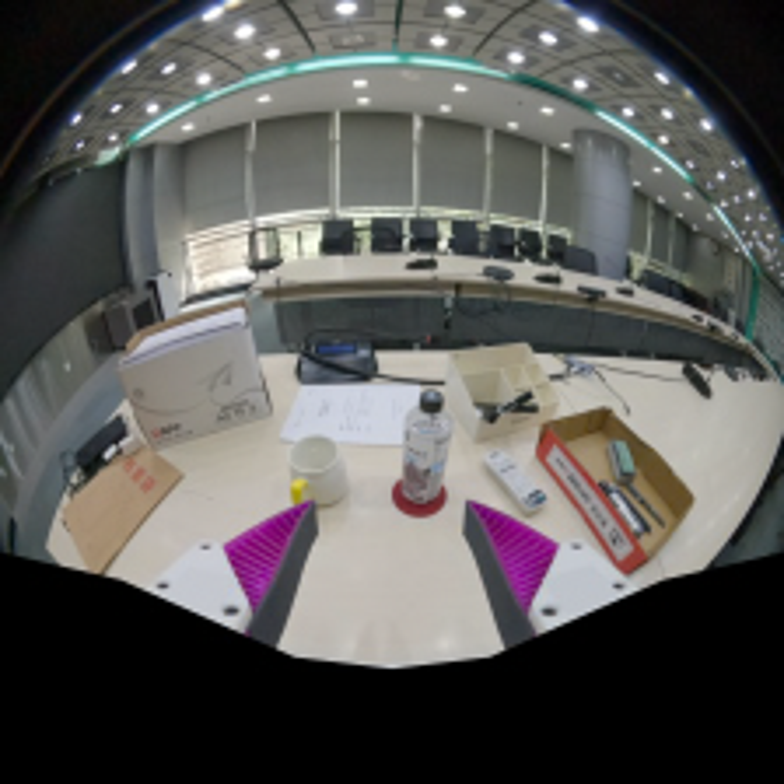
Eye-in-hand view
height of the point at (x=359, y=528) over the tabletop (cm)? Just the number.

0.0

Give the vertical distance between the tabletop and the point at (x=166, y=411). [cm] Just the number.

9.4

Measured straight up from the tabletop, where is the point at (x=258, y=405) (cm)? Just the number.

3.9

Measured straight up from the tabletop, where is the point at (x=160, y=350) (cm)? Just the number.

22.5

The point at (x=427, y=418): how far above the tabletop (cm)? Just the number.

16.7

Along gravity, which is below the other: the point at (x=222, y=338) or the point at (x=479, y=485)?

point at (x=479, y=485)

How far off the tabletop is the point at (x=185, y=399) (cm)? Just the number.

10.9

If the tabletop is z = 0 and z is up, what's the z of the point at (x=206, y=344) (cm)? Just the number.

21.0

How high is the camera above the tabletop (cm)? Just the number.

41.6

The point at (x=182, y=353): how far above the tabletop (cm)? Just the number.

20.7

